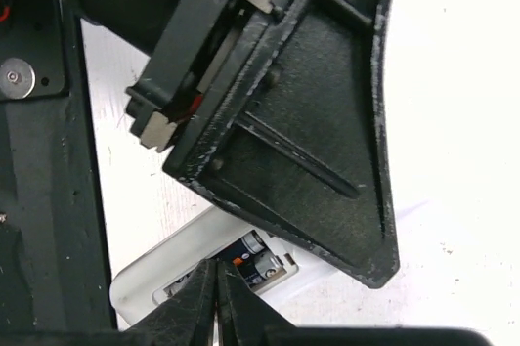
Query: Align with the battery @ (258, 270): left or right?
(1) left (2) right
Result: 2
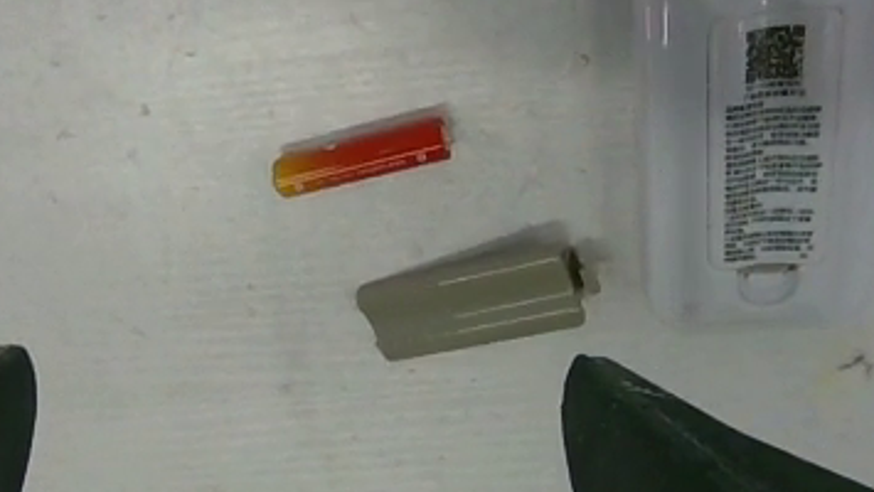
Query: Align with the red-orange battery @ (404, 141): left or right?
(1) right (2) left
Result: 1
